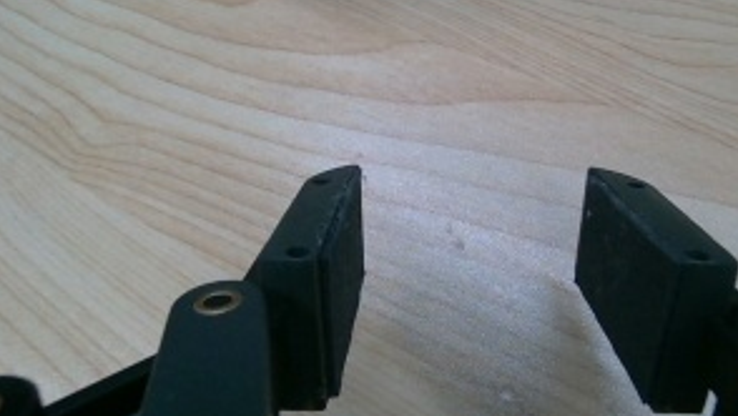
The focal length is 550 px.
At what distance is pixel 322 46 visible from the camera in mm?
165

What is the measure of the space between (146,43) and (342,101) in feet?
0.233

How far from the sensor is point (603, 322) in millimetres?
108

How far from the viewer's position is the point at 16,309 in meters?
0.138

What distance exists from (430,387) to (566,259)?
4.1 cm

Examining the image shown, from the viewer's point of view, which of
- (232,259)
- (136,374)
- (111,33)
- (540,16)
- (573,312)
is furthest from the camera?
(111,33)

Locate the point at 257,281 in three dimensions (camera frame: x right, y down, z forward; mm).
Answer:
(-15, 10, 75)

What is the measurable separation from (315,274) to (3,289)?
0.344 feet

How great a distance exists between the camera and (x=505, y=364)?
0.110m

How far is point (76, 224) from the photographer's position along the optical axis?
0.483 ft

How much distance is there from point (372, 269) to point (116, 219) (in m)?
0.068

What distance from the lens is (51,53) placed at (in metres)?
0.183

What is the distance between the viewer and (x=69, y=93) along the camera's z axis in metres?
0.172

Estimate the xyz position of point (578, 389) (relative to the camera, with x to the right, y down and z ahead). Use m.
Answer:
(0.042, 0.036, 0.105)

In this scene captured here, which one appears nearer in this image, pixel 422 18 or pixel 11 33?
pixel 422 18

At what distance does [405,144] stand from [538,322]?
5.6cm

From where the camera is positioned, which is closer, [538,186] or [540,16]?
[538,186]

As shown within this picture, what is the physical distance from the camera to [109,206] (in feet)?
0.486

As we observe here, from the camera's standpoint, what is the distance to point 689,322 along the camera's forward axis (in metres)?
0.070

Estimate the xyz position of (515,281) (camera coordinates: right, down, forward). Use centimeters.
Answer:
(3.3, 1.6, 11.8)

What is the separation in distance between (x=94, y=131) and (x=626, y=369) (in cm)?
15.0

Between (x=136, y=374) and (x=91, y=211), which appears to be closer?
(x=136, y=374)

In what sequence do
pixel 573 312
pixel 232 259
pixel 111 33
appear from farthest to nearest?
pixel 111 33
pixel 232 259
pixel 573 312
